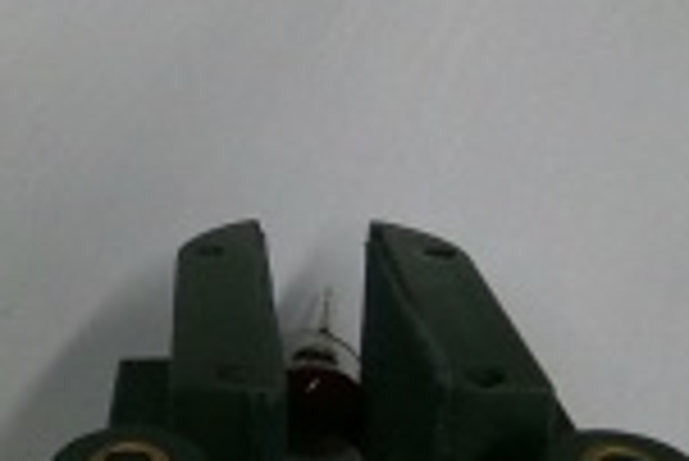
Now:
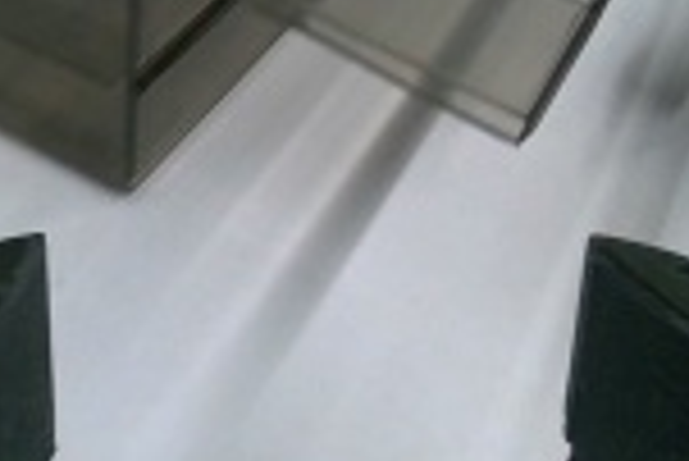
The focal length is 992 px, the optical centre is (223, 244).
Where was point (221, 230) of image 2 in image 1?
out of view
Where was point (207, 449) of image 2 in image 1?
out of view
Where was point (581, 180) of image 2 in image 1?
out of view
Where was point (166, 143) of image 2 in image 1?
out of view
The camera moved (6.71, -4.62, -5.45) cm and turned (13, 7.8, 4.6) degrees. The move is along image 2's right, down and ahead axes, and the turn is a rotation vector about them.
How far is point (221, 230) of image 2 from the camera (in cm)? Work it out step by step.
In image 1: out of view, so can't triangulate
Estimated depth ~ 24.6 cm
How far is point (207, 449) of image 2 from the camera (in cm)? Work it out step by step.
In image 1: out of view, so can't triangulate
Estimated depth ~ 20.7 cm
